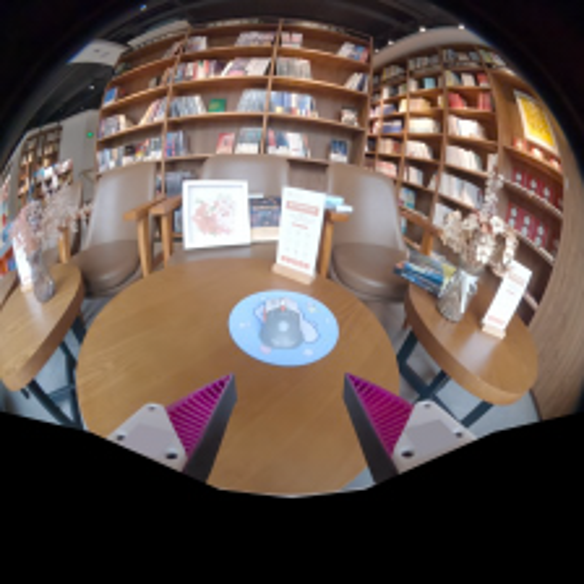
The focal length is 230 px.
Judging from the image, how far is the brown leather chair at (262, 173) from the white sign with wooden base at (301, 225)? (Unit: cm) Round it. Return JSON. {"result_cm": 67}
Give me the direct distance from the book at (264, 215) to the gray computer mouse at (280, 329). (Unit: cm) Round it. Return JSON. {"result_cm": 75}
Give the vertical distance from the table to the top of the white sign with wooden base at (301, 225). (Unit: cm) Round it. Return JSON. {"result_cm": 20}
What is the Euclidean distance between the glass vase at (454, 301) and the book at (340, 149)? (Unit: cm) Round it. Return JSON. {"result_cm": 184}
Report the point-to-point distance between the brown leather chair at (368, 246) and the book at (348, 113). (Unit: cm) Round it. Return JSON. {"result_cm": 139}
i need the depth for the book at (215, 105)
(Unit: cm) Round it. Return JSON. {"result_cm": 141}
